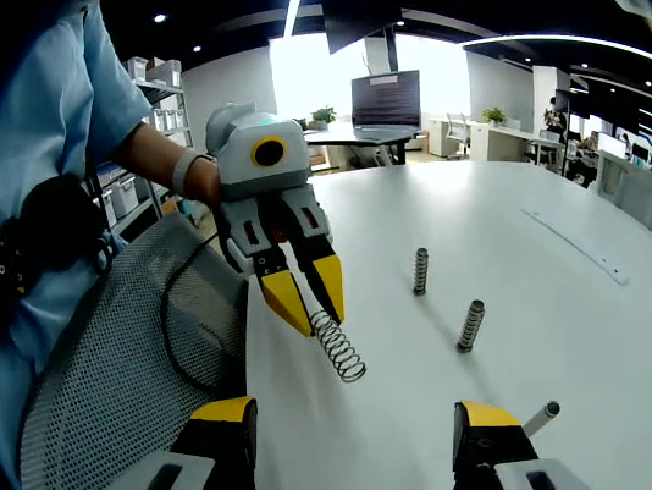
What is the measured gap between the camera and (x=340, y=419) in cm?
17.4

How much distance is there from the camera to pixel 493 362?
189mm

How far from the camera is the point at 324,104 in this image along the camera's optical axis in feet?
12.70

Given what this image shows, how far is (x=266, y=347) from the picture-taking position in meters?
0.25

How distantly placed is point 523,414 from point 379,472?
5.22 inches

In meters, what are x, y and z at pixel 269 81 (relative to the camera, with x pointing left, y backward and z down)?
(0.981, -3.621, -2.745)

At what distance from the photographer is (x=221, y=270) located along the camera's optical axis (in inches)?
13.80

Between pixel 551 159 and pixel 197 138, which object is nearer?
pixel 551 159

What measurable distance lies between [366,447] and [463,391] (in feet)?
0.32

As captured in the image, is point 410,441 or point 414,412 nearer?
point 410,441

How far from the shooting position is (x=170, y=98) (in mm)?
2743

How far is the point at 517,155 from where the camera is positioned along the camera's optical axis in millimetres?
2987

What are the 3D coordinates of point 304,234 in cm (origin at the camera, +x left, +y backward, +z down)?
(1.6, -19.8, -0.8)

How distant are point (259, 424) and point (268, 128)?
0.780 ft

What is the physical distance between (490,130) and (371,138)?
3.20 metres

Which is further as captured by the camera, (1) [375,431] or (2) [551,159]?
(2) [551,159]

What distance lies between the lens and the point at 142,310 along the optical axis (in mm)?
204

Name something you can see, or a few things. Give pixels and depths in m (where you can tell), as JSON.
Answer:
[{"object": "bare pin", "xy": [541, 417], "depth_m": 0.097}, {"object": "mesh chair", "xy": [130, 373]}]
